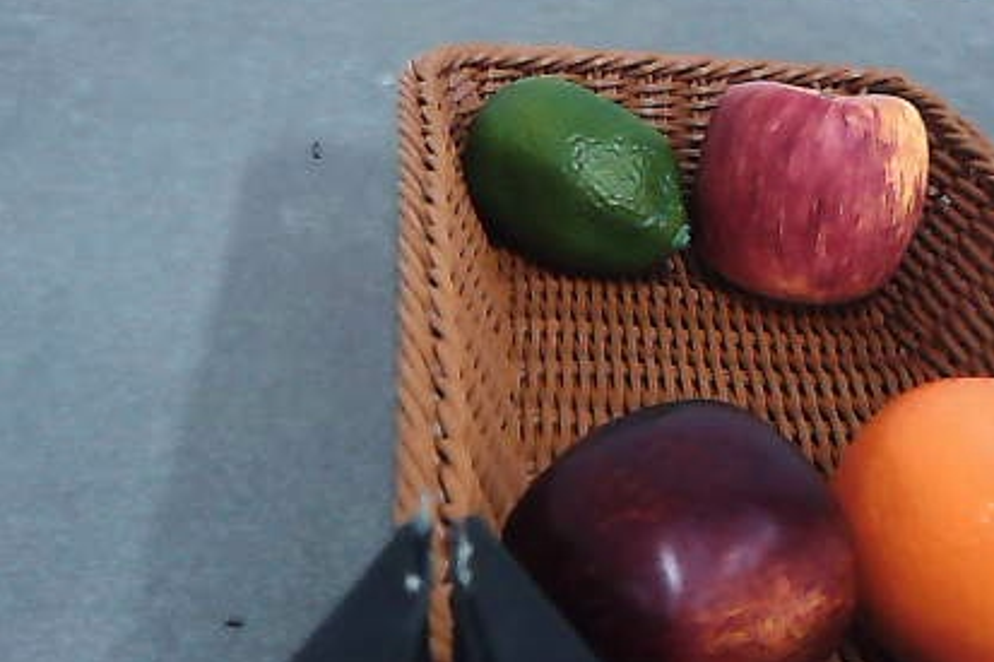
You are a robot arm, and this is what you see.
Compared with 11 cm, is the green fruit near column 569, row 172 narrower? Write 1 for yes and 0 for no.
1

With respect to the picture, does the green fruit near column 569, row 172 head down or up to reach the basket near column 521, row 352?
down

